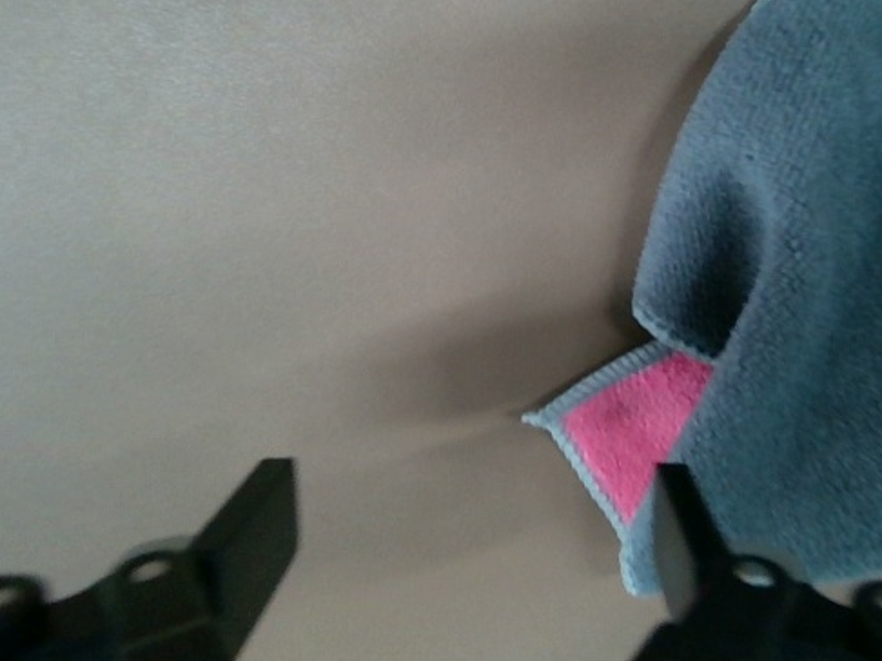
Tell me how to nudge the arm so it's aiming right at the towel near column 868, row 304. -> right 9 cm / up 4 cm
